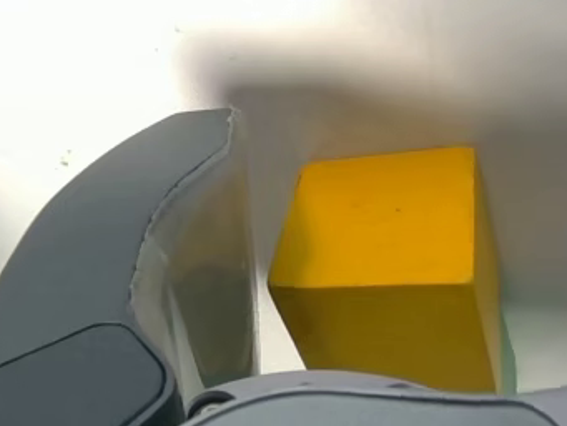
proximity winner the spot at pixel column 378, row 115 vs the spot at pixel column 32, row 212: the spot at pixel column 378, row 115
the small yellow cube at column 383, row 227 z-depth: 131 mm
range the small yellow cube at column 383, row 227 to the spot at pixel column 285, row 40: 44 mm
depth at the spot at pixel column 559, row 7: 118 mm
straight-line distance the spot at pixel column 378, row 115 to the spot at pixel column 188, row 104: 45 mm
